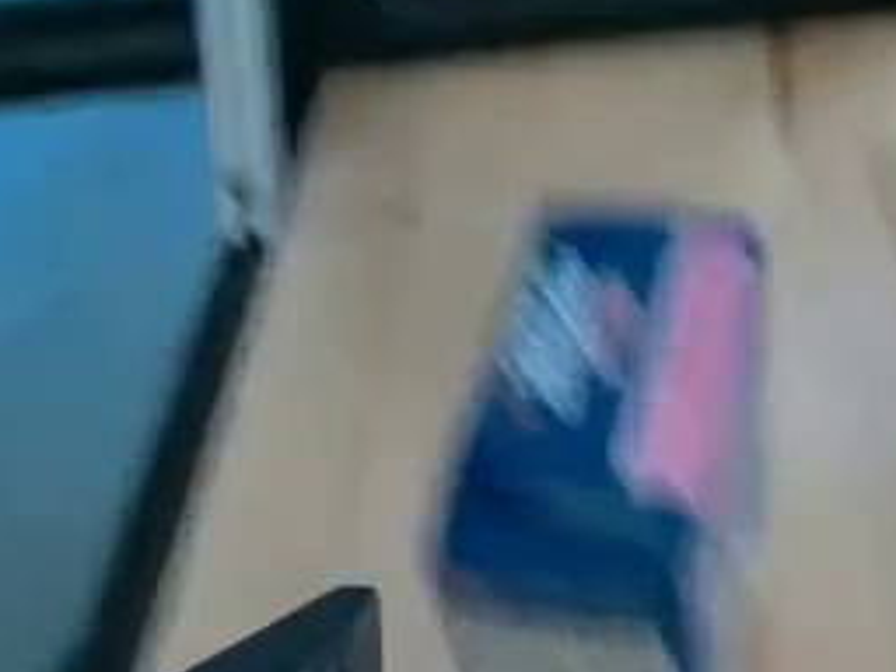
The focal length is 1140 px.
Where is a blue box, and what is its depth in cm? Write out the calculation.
Position in the image: (603, 519)
Endpoints: (446, 513), (711, 543)
Size in the image = √((711 − 446)² + (543 − 513)²) = 267 px
True size ≈ 3.9 cm
Distance = focal length × true size / size in the image = 1140 × 3.9 / 267 = 16.7 cm
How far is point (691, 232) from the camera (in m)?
0.191
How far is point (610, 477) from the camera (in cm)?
15.9
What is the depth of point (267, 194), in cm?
41.7
